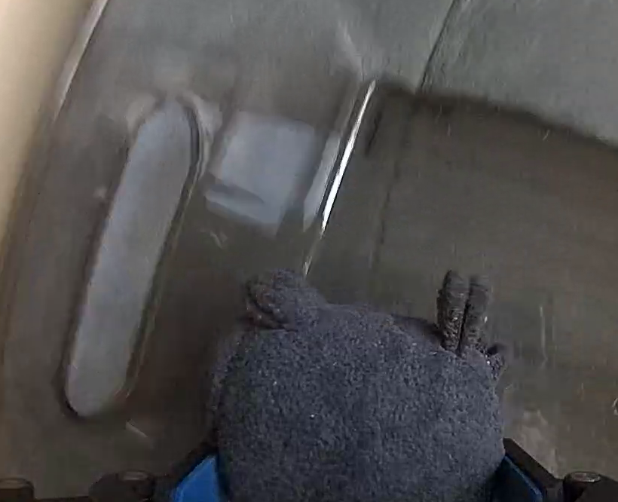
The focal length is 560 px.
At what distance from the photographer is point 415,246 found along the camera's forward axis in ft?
0.700

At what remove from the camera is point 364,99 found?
22.5 centimetres

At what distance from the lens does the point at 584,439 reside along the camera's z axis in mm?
184

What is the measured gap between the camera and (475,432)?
0.106 m

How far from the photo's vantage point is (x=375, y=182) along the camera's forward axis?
0.723 ft

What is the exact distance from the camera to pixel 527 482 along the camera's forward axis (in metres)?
0.095

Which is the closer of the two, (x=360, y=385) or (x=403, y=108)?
(x=360, y=385)

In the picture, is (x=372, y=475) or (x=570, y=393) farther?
(x=570, y=393)

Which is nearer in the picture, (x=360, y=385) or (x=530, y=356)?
(x=360, y=385)

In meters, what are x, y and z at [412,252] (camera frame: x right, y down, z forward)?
(0.040, 0.000, 0.213)

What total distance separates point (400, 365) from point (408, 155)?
124 millimetres

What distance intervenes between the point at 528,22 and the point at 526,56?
0.017 metres

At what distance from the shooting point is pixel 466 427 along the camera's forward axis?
0.346 ft

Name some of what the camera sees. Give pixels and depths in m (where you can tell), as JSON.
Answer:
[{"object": "dark navy plush toy", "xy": [356, 429], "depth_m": 0.105}, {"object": "clear grey plastic bin", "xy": [582, 37]}]

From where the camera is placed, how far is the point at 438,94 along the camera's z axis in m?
0.216

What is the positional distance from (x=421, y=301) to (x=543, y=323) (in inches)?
1.84

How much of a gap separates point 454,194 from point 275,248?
7.4 centimetres

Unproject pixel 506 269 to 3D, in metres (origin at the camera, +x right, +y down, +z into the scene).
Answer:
(0.074, 0.006, 0.201)
